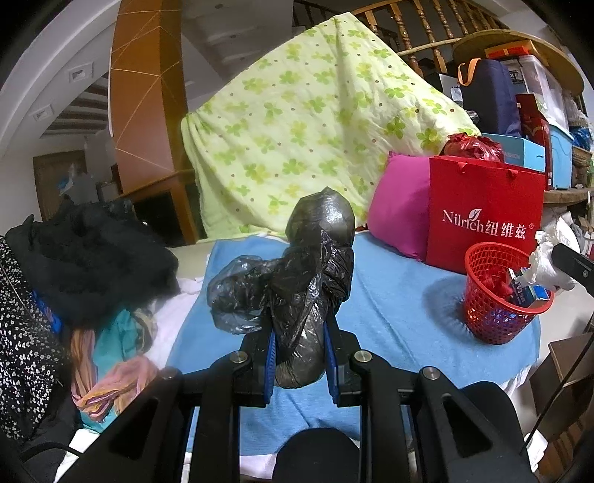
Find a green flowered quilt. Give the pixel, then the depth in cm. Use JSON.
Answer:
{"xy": [309, 137], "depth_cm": 112.5}

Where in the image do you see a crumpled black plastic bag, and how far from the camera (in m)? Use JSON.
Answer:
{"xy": [309, 267], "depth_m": 0.112}

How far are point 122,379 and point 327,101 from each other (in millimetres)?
1441

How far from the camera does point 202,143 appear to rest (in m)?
1.071

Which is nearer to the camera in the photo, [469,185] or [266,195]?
[469,185]

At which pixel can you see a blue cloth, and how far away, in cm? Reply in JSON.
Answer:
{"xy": [401, 315], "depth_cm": 46.7}

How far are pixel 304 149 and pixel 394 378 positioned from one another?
1242 millimetres

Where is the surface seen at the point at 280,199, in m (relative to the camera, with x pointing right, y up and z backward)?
(-0.083, 0.280, -1.144)

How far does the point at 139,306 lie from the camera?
60.7 cm

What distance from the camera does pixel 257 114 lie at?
3.546 feet

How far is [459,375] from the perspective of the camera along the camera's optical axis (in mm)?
295

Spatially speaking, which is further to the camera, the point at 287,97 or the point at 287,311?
the point at 287,97

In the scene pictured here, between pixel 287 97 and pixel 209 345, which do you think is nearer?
pixel 209 345

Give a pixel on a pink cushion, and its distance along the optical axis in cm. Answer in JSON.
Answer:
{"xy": [400, 211], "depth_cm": 70.1}

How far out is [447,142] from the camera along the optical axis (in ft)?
2.011

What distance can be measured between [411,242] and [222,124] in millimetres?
1126

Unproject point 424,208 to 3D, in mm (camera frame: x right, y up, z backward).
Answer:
(398, 140, -618)

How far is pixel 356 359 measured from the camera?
7.4 cm

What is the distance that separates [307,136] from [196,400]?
127.0 cm

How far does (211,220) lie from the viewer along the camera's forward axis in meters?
1.246

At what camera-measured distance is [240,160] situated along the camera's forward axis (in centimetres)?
113.2
